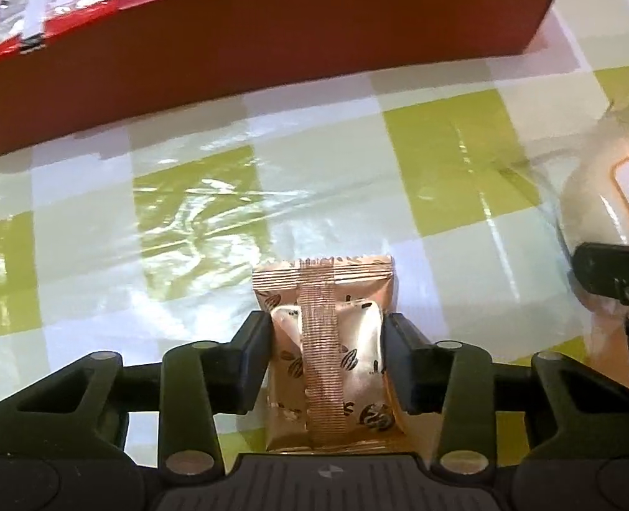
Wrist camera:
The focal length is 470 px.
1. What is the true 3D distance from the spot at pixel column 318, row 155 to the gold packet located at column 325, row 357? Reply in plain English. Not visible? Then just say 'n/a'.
approx 81 mm
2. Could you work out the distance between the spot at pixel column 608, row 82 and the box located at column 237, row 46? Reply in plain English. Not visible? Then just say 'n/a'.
Looks like 171 mm.
